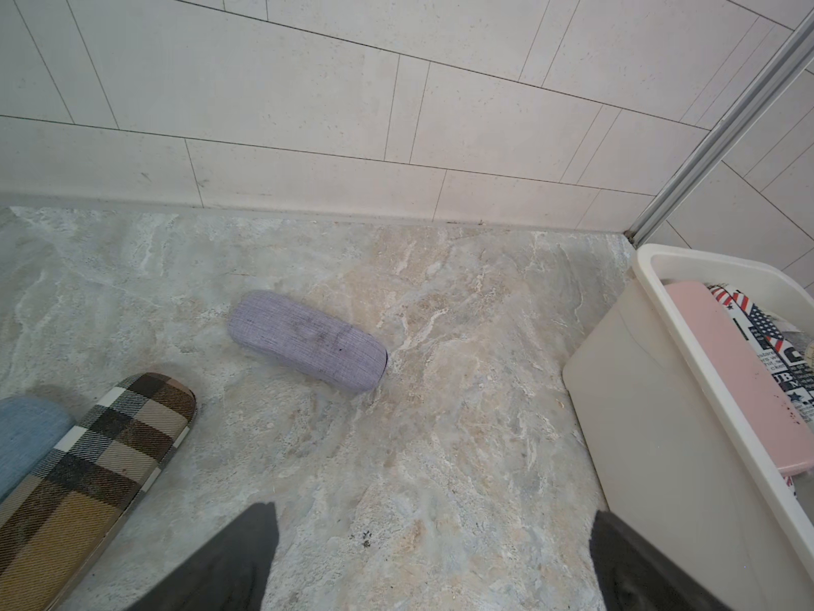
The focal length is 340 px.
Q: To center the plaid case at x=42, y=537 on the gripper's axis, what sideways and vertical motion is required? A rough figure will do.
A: 0.24 metres left; 0.12 metres down
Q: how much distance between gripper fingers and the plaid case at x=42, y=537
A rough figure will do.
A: 0.28 metres
